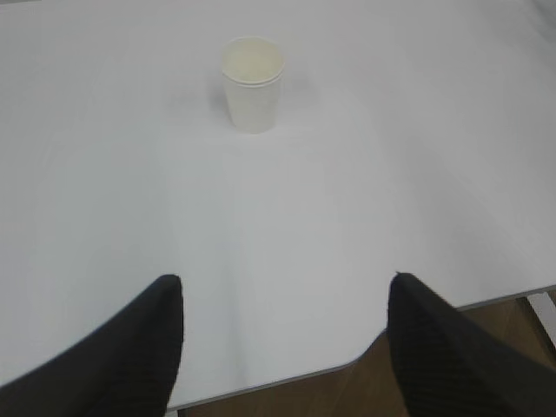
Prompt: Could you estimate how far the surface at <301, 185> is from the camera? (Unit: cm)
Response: approximately 46.2 cm

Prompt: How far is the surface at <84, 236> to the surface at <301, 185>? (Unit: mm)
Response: approximately 225 mm

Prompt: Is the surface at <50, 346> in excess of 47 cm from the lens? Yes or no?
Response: no

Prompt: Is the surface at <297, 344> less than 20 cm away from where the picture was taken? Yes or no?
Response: no

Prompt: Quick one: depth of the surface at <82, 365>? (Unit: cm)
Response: approximately 7.5 cm

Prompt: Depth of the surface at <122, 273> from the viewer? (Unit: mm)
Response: approximately 401 mm

